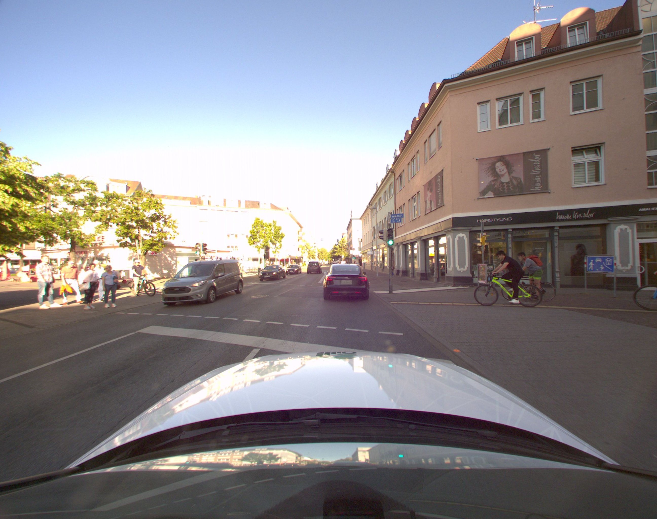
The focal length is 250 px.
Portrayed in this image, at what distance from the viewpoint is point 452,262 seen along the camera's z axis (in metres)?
13.6

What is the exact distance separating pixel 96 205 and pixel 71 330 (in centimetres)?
2621

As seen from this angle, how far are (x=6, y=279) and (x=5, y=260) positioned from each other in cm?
3363

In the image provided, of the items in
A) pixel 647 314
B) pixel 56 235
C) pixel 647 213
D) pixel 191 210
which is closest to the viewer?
pixel 647 314

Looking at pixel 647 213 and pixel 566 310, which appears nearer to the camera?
pixel 566 310

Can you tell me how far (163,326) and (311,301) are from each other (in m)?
4.86

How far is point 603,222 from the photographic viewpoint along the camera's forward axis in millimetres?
11397

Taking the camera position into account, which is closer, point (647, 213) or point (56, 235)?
point (647, 213)

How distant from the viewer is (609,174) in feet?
36.8

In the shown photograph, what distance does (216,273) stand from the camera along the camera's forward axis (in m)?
11.5

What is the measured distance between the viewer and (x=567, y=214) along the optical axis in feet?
38.3

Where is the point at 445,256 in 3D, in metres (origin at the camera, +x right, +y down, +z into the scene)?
(6.94, -0.08, 15.21)

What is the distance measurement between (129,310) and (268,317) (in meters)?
6.80

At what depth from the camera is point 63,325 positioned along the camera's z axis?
728cm

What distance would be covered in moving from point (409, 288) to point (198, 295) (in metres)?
10.2

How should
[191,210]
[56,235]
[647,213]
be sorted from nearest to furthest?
[647,213] < [56,235] < [191,210]

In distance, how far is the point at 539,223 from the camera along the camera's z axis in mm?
12131

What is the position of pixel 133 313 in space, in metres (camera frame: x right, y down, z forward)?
(-7.20, 1.99, 8.88)

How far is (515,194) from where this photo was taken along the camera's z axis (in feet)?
40.9

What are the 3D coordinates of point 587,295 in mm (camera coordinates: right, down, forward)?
(9753, 1416, 9413)

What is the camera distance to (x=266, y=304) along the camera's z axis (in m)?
9.16

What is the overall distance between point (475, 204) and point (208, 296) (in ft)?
44.9

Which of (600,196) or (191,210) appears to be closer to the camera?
(600,196)
